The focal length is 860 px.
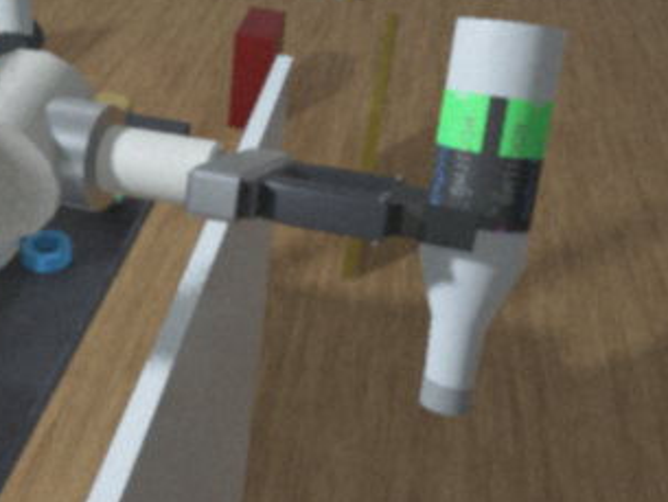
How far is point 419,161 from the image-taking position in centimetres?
290.3

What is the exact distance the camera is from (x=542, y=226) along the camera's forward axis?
2684 mm

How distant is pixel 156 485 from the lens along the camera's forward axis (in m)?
0.725

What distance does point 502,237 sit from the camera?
0.502m

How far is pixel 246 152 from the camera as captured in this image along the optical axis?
0.573m

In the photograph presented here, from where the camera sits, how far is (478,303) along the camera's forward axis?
517 mm

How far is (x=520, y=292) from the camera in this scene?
241.6 centimetres

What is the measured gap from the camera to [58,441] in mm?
1788

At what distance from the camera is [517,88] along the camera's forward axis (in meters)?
0.481
